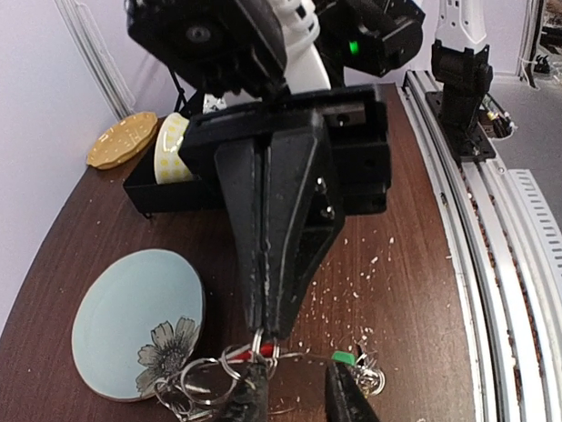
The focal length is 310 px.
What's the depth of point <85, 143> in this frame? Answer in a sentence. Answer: The distance between the camera and point <85, 143> comes out to 628mm.
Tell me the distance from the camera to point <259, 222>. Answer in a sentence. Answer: The distance between the camera and point <259, 222> comes out to 114mm.
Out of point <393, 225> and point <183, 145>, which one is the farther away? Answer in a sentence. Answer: Comparing how far point <393, 225> and point <183, 145> are from the camera, the farther is point <393, 225>.
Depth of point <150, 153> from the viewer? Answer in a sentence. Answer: Seen from the camera, point <150, 153> lies at a depth of 452mm.
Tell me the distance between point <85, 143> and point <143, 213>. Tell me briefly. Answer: Straight-line distance, point <85, 143> to point <143, 213>: 379mm.
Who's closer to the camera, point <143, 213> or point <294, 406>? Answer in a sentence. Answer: Between point <294, 406> and point <143, 213>, the nearer to the camera turns out to be point <294, 406>.
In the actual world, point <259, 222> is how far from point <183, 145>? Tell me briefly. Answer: Point <183, 145> lies at a distance from point <259, 222> of about 58mm.
